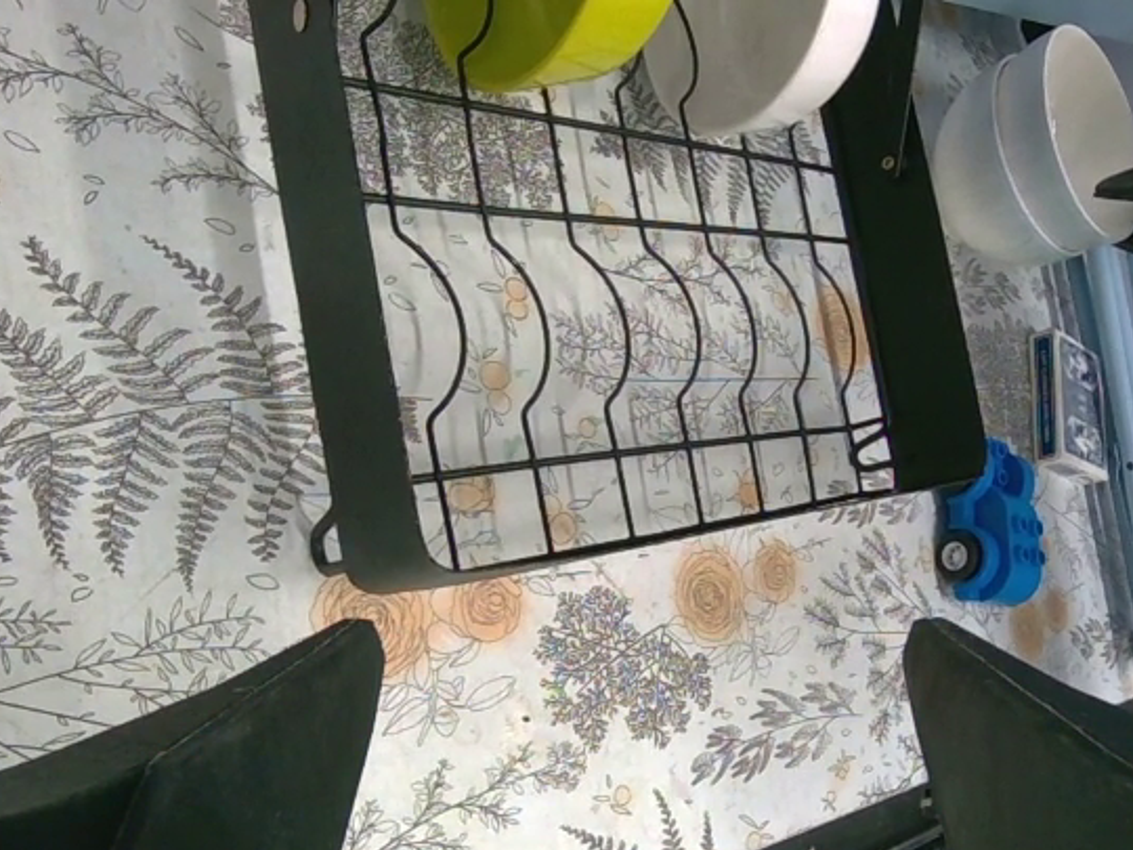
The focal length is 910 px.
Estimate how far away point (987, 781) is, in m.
0.114
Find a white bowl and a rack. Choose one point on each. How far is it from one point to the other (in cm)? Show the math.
White bowl: at (987, 219), depth: about 50.1 cm
Rack: at (634, 336), depth: about 37.3 cm
Gap across the image: about 21.4 cm
Depth gap = 50.1 - 37.3 = 12.8 cm
Distance = sqrt(gap across the image^2 + depth gap^2) = sqrt(21.4^2 + 12.8^2) = 24.9 cm
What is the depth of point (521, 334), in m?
0.337
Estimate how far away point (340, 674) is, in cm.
12.9
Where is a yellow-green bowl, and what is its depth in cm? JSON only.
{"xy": [554, 51], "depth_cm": 27.2}
